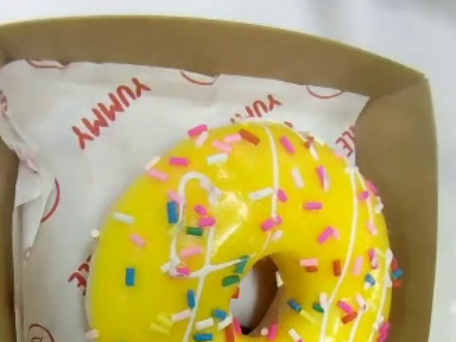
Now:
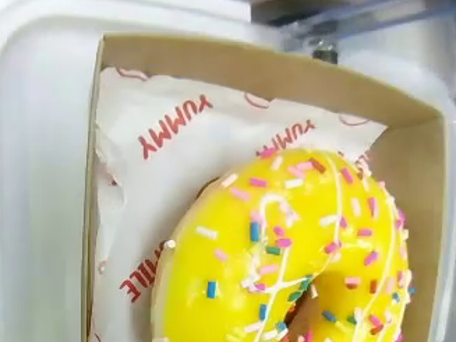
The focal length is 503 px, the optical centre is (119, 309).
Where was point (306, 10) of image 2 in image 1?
out of view
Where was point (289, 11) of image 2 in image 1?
out of view
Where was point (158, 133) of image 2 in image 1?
moved
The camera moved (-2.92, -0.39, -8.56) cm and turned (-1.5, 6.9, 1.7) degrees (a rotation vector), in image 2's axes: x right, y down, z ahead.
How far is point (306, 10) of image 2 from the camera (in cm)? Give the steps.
Match in image 1: out of view, so can't triangulate
Depth ≈ 16.7 cm
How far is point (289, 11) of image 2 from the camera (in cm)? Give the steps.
Match in image 1: out of view, so can't triangulate
Depth ≈ 17.4 cm
